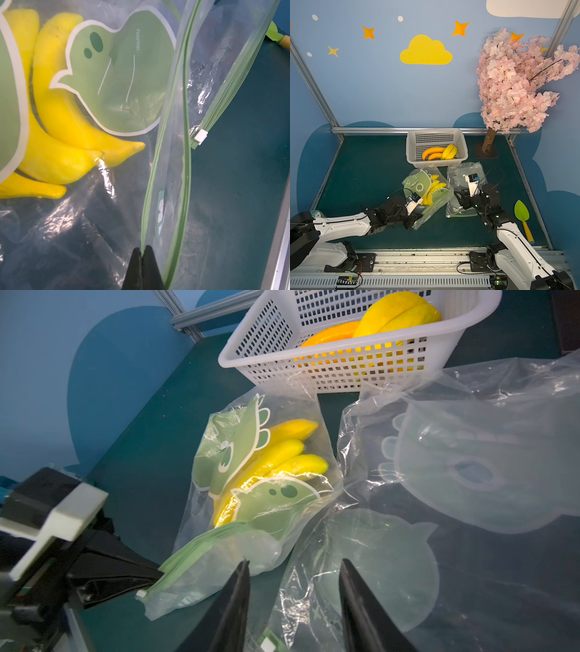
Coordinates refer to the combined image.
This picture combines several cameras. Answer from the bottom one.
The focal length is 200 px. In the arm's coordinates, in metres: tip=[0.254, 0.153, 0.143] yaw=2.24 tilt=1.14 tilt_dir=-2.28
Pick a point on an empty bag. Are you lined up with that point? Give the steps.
Empty bag: at (470, 465)
Spot straight below the gripper: (343, 604)
Offset right in the image ≈ 0.150 m
Offset up in the image ≈ 0.109 m
Image right, in the arm's axes = (cos(yaw), sin(yaw)) = (cos(2.24), sin(2.24)) = (-0.620, 0.784)
Image up, in the arm's axes = (-sin(yaw), cos(yaw)) = (-0.784, -0.620)
Move = offset right × image right + offset up × image up = 0.150 × (-0.620, 0.784) + 0.109 × (-0.784, -0.620) = (-0.178, 0.050) m
New position = tip + move = (0.254, 0.153) + (-0.178, 0.050) = (0.076, 0.203) m
Length of the move = √((-0.178)² + 0.050²) = 0.185 m
Lined up (within 0.02 m)? 0.185 ≥ 0.02, so no
